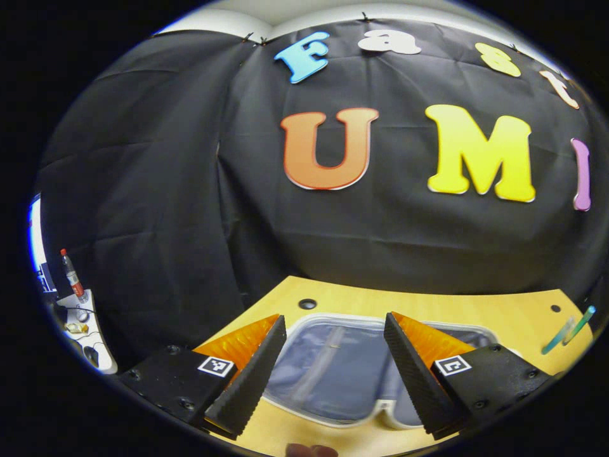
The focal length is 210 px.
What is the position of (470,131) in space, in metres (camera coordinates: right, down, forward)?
(0.424, -0.307, 0.337)

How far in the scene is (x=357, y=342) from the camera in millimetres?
301

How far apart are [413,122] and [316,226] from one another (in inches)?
17.41

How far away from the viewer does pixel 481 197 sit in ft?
1.205

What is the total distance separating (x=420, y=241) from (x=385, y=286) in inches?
7.47

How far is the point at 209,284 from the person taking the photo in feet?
2.061

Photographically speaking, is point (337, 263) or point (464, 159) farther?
point (337, 263)

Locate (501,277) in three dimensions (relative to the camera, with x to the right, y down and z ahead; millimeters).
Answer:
(580, 173, 367)

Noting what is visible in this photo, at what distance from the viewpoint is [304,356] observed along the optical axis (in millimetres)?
276

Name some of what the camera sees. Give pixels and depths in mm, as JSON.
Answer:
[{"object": "suitcase", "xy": [328, 368], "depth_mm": 247}]

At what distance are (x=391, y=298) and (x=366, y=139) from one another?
50.8 cm

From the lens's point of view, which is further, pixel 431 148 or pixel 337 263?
pixel 337 263

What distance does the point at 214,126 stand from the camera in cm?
56.8

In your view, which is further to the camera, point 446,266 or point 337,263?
point 337,263

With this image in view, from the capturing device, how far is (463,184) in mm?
386

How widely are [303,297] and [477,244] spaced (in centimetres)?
51.7

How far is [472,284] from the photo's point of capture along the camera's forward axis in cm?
41.8

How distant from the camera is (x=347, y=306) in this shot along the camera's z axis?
478 millimetres
